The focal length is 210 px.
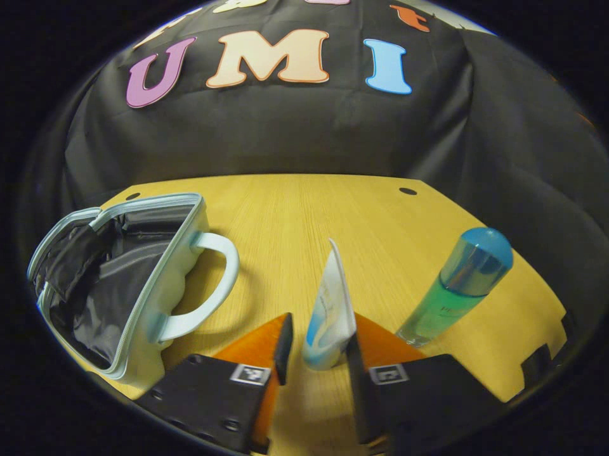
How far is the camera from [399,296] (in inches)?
8.50

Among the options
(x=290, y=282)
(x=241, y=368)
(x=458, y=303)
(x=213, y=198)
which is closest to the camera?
(x=241, y=368)

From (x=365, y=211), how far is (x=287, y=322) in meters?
0.343

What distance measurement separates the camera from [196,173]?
23.83 inches

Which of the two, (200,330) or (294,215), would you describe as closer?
(200,330)

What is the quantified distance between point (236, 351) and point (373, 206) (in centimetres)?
42.6

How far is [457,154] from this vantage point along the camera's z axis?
21.25 inches

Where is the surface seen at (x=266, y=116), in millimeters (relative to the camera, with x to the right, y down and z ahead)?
(-117, -371, 508)

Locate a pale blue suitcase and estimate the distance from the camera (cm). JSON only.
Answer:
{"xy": [167, 278], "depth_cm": 15.8}

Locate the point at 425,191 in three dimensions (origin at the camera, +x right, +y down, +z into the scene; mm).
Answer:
(379, -133, 547)

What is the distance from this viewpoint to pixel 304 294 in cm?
22.3

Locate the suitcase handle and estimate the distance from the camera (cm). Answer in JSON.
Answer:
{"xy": [230, 273], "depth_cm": 17.7}

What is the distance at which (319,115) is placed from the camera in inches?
20.41

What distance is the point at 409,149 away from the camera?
0.595 metres

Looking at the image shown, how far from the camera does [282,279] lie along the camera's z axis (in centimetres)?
24.4

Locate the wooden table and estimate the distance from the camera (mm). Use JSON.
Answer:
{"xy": [295, 209], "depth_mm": 419}

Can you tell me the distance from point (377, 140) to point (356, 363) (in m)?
0.678

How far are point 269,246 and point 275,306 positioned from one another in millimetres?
122

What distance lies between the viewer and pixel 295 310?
0.201 metres

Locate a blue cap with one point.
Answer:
(462, 278)

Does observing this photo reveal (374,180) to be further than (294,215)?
Yes
